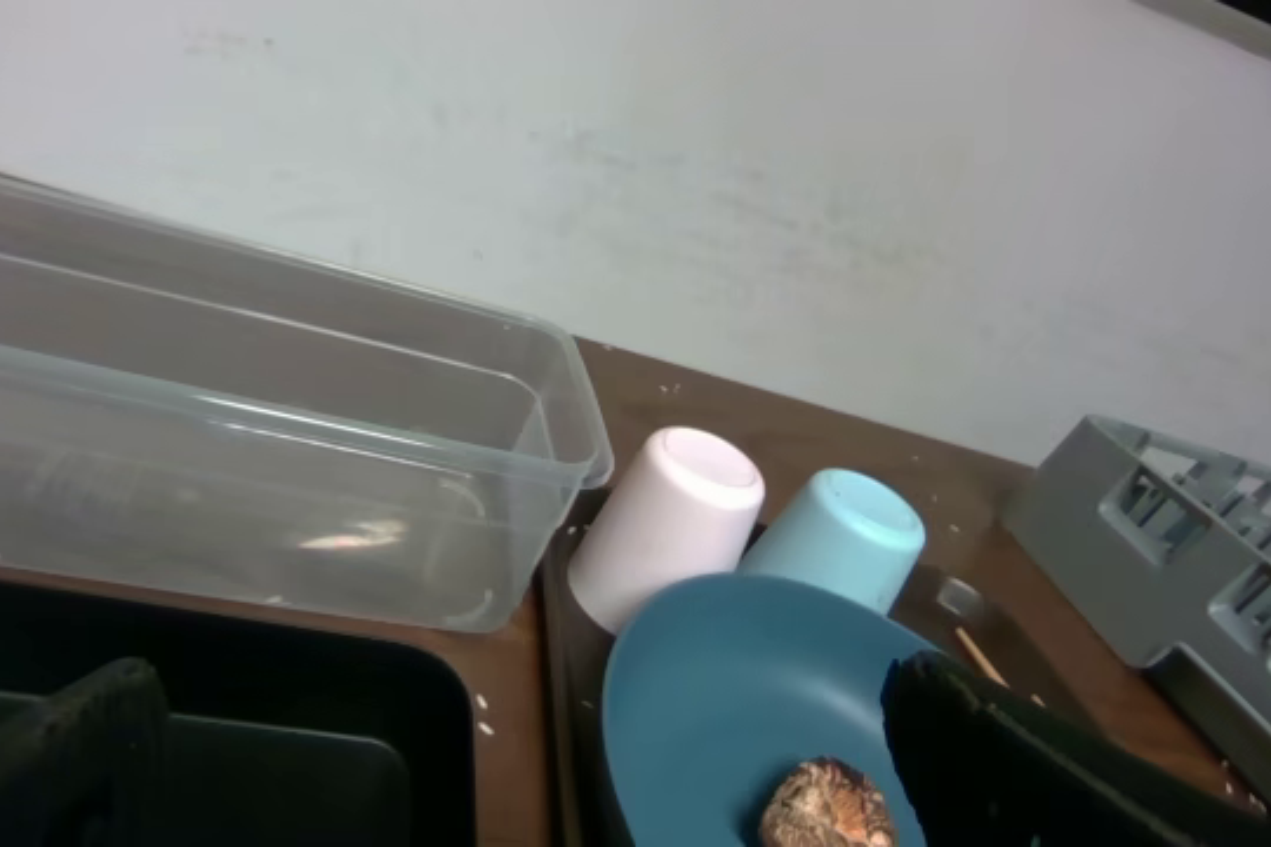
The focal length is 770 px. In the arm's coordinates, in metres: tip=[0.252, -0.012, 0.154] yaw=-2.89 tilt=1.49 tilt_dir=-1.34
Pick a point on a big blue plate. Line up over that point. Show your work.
Big blue plate: pixel (754, 657)
Going straight down, the gripper lands: below the picture
Offset right in the picture ≈ 0.159 m
Offset up in the picture ≈ 0.177 m
Picture right, in the arm's axes = (cos(yaw), sin(yaw)) = (cos(-2.89), sin(-2.89)) = (-0.969, -0.249)
Picture up, in the arm's axes = (-sin(yaw), cos(yaw)) = (0.249, -0.969)
Move = offset right × picture right + offset up × picture up = 0.159 × (-0.969, -0.249) + 0.177 × (0.249, -0.969) = (-0.110, -0.211) m
New position = tip + move = (0.252, -0.012) + (-0.110, -0.211) = (0.142, -0.223) m
Length of the move = √((-0.110)² + (-0.211)²) = 0.238 m
Lined up before the move (within 0.02 m)? 0.238 ≥ 0.02, so no
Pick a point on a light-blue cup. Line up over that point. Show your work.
Light-blue cup: pixel (843, 542)
Going straight down, the gripper lands: below the picture
Offset right in the picture ≈ 0.182 m
Offset up in the picture ≈ 0.204 m
Picture right, in the arm's axes = (cos(yaw), sin(yaw)) = (cos(-2.89), sin(-2.89)) = (-0.969, -0.249)
Picture up, in the arm's axes = (-sin(yaw), cos(yaw)) = (0.249, -0.969)
Move = offset right × picture right + offset up × picture up = 0.182 × (-0.969, -0.249) + 0.204 × (0.249, -0.969) = (-0.126, -0.243) m
New position = tip + move = (0.252, -0.012) + (-0.126, -0.243) = (0.126, -0.255) m
Length of the move = √((-0.126)² + (-0.243)²) = 0.274 m
Lined up before the move (within 0.02 m)? 0.274 ≥ 0.02, so no
